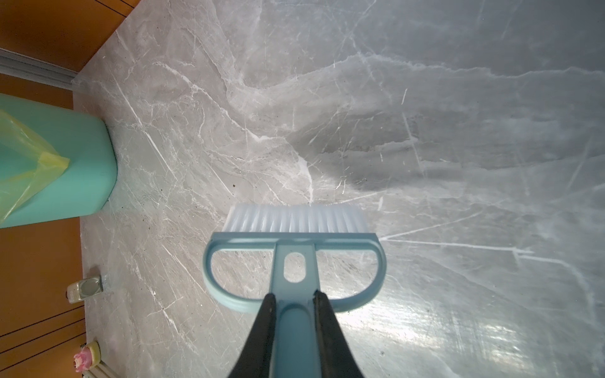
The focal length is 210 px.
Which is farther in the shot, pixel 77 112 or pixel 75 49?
pixel 75 49

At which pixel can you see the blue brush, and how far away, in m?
(295, 225), 0.134 m

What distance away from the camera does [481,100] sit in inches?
5.76

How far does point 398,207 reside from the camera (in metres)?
0.174

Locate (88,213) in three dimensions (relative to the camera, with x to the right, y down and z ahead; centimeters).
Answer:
(-47.2, 6.6, 48.4)

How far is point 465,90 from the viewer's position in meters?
0.151

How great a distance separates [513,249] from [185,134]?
37.9 cm

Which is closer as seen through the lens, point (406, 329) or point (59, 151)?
point (406, 329)

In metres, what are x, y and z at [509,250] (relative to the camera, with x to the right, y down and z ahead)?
(0.141, 0.042, 0.140)

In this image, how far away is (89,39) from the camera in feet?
1.706

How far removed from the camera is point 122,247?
17.69 inches

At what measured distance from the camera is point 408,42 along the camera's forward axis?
0.554 ft

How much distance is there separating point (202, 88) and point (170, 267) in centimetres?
27.3

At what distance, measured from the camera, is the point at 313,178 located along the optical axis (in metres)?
0.214

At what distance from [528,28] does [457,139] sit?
0.071m

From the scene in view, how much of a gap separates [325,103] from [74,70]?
2.715 ft

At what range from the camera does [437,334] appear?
161 millimetres

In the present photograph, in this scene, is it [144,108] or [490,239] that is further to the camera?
[144,108]
